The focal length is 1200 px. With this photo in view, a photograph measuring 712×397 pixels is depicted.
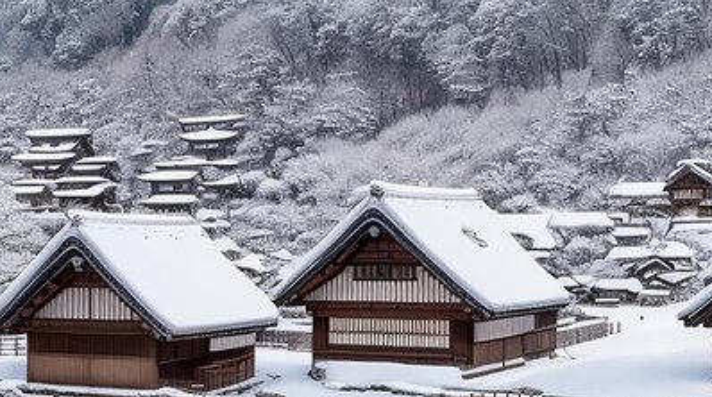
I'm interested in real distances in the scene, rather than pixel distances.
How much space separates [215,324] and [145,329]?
197 cm

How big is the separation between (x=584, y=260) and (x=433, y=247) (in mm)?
43600

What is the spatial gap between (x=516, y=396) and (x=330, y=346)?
8855 millimetres

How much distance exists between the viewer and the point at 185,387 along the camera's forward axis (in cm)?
3497

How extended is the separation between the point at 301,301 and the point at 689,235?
45410 mm

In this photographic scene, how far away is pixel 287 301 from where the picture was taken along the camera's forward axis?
3942 centimetres

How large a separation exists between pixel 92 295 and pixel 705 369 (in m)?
20.2

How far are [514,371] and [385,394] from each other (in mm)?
6358

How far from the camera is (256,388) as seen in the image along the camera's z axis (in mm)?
36867

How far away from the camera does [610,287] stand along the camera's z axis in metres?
69.0

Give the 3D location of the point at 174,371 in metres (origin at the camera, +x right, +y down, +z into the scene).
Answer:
(-5.35, 5.09, 35.23)

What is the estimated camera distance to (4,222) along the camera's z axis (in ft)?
248

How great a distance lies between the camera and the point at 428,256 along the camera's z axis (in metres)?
37.3

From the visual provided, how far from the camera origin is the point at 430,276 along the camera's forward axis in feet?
126

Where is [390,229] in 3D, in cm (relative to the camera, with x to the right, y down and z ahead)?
(110, 99, 3783)

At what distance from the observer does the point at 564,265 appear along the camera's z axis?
3093 inches

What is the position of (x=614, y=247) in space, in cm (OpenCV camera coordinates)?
(1689, 322, 7815)

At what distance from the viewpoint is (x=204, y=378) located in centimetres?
3504
